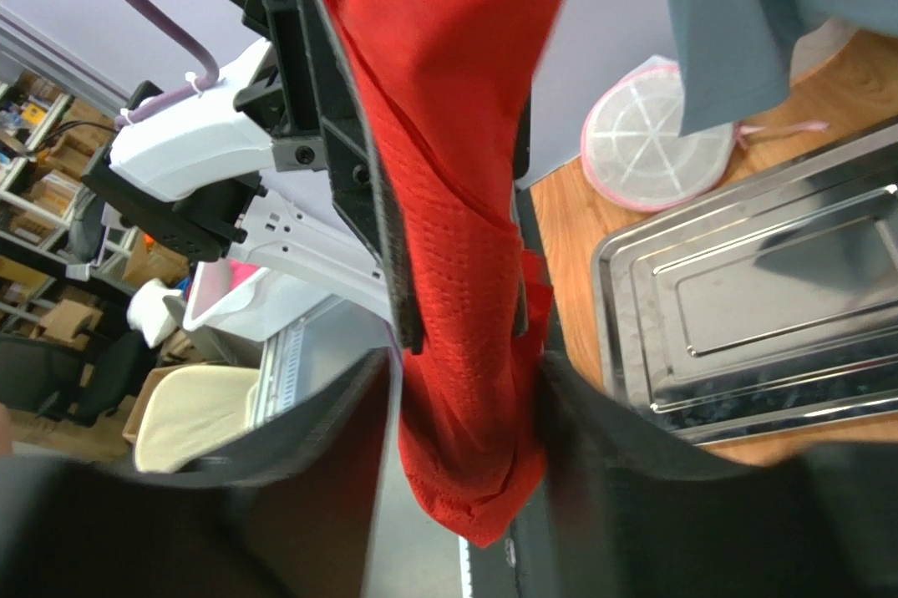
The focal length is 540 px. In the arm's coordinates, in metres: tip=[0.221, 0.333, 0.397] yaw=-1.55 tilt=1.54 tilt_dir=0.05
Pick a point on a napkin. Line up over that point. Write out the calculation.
Napkin: pixel (469, 288)
Where the gripper would land: (774, 572)
Offset right in the image ≈ 0.039 m (measured parallel to the ground, though from here the point appears left of the landing spot)
Offset up in the image ≈ -0.023 m (measured parallel to the ground, though from here the point appears above the landing spot)
Image right, in the arm's axes = (cos(yaw), sin(yaw)) = (cos(-1.55), sin(-1.55)) = (0.021, -1.000)
Image up, in the arm's axes = (-sin(yaw), cos(yaw)) = (1.000, 0.021)
Move = offset right × image right + offset up × image up = 0.039 × (0.021, -1.000) + (-0.023) × (1.000, 0.021) = (-0.022, -0.039) m
Target = tip + move = (0.221, 0.333) + (-0.022, -0.039) = (0.199, 0.294) m
Length of the move = √((-0.022)² + (-0.039)²) = 0.045 m
Already lined up (within 0.02 m)? 0.045 ≥ 0.02, so no
